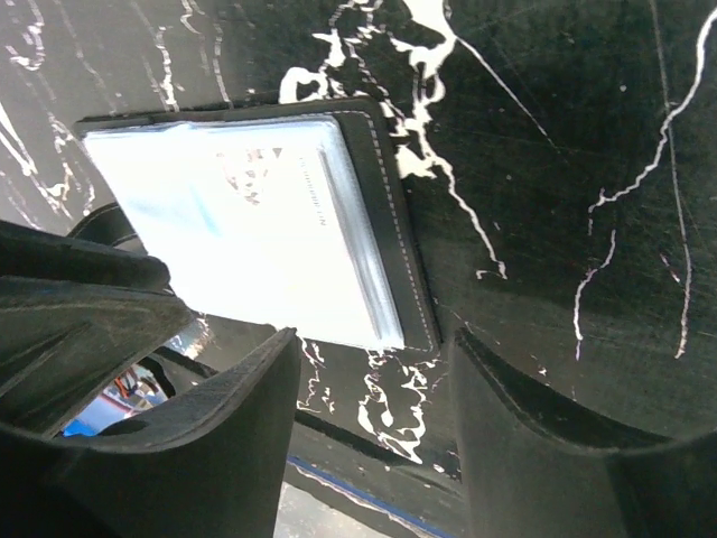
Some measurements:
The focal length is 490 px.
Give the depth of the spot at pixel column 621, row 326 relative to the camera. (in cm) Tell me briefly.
14.2cm or so.
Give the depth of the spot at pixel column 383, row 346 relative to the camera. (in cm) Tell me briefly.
20.9cm or so.
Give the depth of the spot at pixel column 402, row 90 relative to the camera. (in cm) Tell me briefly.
13.0cm or so.
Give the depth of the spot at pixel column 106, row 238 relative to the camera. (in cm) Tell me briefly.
25.4cm or so.
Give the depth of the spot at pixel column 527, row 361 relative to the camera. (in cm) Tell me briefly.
17.4cm or so.
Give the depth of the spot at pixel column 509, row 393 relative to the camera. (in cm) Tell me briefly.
9.0cm or so.
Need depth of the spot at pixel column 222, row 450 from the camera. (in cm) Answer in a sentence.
The camera is 7.8cm from the spot at pixel column 222, row 450.
